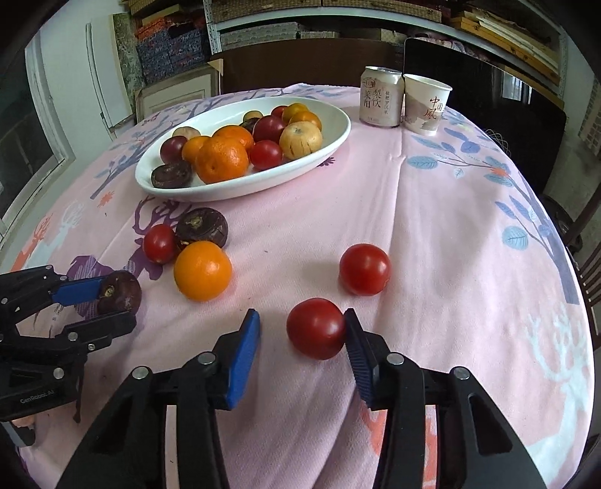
Q: Estimate the camera's range to the spot at (318,63). I need it in mm.
A: 769
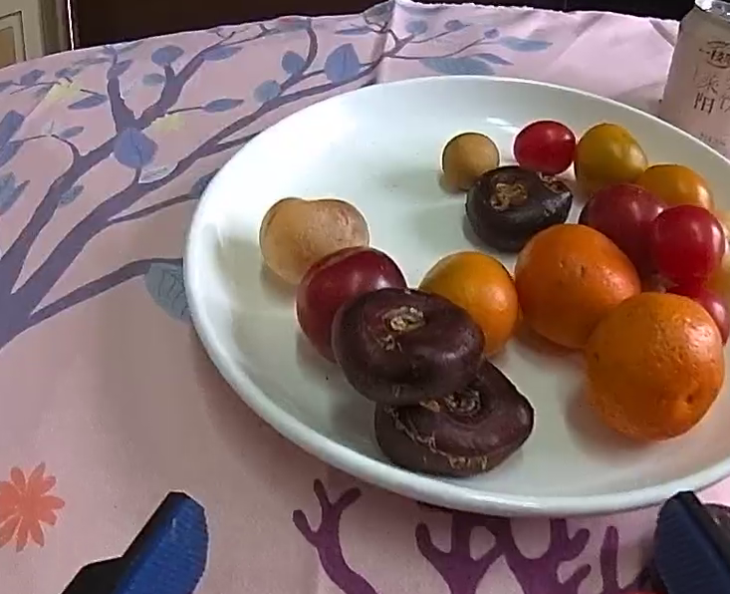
Q: Estimate the camera's range to the spot at (54,48). I need it in mm.
A: 911
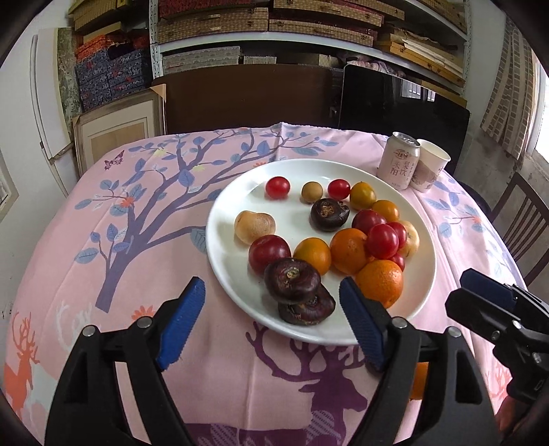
Q: Estimate the camera's range to the spot at (175,202). I need it in mm.
A: 273
